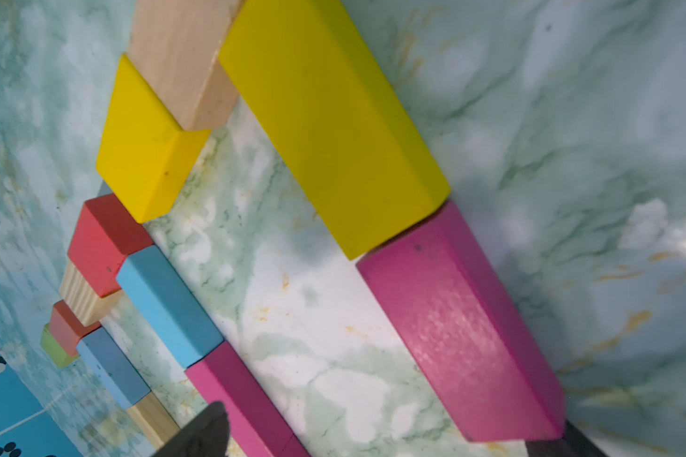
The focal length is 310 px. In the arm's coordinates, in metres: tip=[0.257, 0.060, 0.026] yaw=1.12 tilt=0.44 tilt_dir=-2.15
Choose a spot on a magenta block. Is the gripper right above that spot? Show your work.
Magenta block: at (463, 324)
Going straight down, the gripper lands at: (398, 365)
Gap right in the picture ≈ 0.022 m
Gap up in the picture ≈ 0.036 m
Picture right, in the arm's axes = (cos(yaw), sin(yaw)) = (cos(1.12), sin(1.12)) = (0.436, 0.900)
Picture up, in the arm's axes = (-sin(yaw), cos(yaw)) = (-0.900, 0.436)
Move = gap right × picture right + gap up × picture up = 0.022 × (0.436, 0.900) + 0.036 × (-0.900, 0.436) = (-0.023, 0.035) m
Goal = tip + move = (0.257, 0.060) + (-0.023, 0.035) = (0.234, 0.095) m
Distance to move = √((-0.023)² + 0.035²) = 0.042 m
Lined up (within 0.02 m)? 0.042 ≥ 0.02, so no
